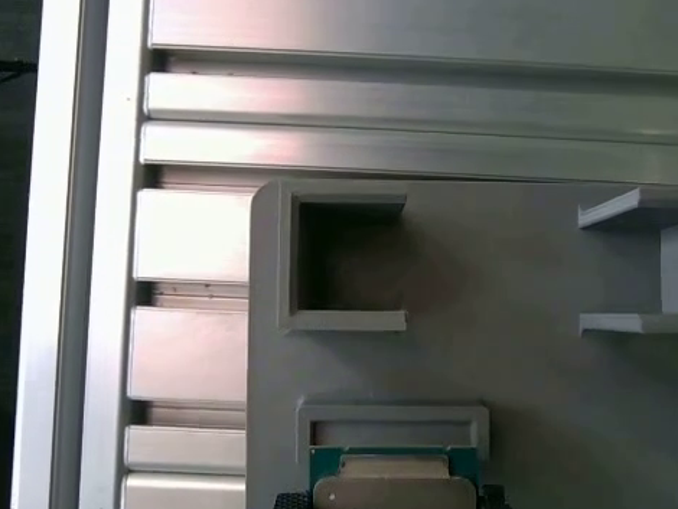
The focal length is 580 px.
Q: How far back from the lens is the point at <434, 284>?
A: It's 18.5 centimeters away.
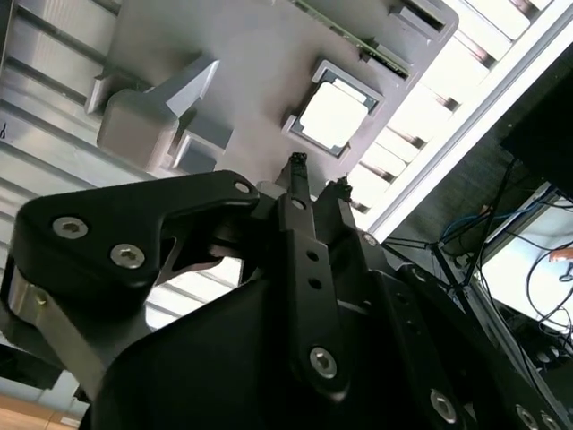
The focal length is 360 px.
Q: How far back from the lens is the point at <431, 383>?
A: It's 6.9 centimeters away.
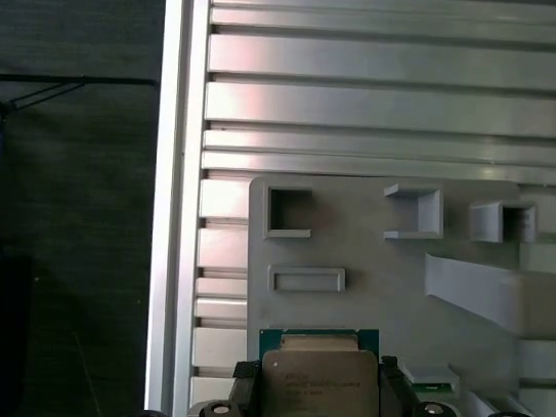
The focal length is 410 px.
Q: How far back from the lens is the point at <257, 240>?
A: It's 32.2 centimeters away.
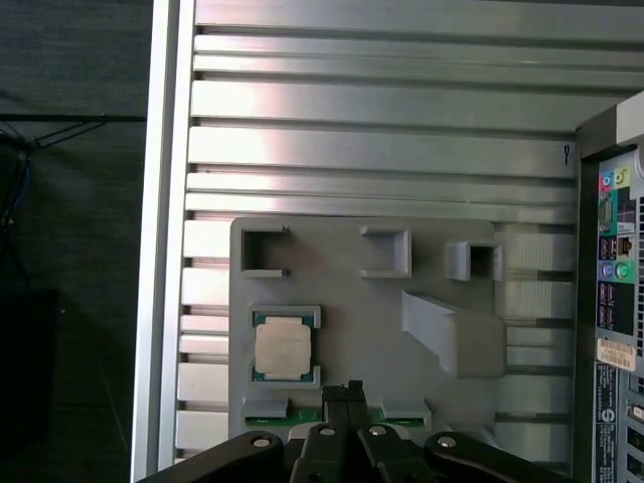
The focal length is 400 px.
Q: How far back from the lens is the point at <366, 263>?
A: It's 32.8 centimeters away.
